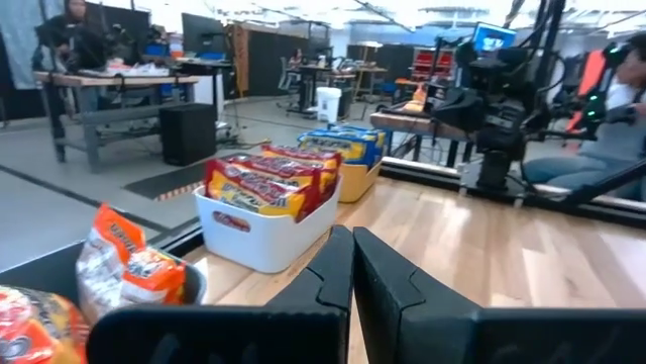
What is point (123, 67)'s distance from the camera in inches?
132.44

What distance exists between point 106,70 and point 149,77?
0.385 m

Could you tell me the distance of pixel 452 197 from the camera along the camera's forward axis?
68.9 centimetres

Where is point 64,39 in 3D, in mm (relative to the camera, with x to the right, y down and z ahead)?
(-2391, -1324, 2960)

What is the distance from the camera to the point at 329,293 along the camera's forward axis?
0.063 m

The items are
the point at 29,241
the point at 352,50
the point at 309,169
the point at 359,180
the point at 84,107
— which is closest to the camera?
the point at 309,169

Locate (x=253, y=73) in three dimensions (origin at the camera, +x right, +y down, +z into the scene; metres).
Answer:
(-1.228, -1.914, 5.611)

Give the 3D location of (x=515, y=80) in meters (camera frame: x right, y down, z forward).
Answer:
(0.324, -0.178, 0.553)

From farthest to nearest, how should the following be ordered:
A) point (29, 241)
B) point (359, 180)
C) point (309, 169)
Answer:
1. point (29, 241)
2. point (359, 180)
3. point (309, 169)

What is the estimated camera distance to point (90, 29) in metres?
3.018

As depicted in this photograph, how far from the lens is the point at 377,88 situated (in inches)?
206.38

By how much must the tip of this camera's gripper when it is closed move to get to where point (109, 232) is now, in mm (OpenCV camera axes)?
(-187, 20, 157)

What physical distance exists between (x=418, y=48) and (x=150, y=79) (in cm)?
363.2

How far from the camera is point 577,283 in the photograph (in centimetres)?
42.1

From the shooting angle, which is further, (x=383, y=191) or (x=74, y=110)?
(x=74, y=110)

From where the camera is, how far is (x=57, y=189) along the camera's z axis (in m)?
2.729

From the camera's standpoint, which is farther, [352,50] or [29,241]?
[352,50]

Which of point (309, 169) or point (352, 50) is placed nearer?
point (309, 169)

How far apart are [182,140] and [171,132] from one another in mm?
152

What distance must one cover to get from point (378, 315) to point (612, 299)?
0.481m

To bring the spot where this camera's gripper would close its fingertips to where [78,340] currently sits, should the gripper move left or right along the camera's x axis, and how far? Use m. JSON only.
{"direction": "left", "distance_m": 0.156}

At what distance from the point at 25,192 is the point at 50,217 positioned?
0.636 m

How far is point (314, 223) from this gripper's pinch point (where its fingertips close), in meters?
0.340

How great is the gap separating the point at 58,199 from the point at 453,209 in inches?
120.32

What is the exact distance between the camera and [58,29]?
2963mm

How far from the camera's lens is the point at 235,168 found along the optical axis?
1.338 ft

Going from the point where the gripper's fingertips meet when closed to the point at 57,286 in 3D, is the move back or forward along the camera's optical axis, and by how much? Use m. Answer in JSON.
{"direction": "forward", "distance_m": 0.161}
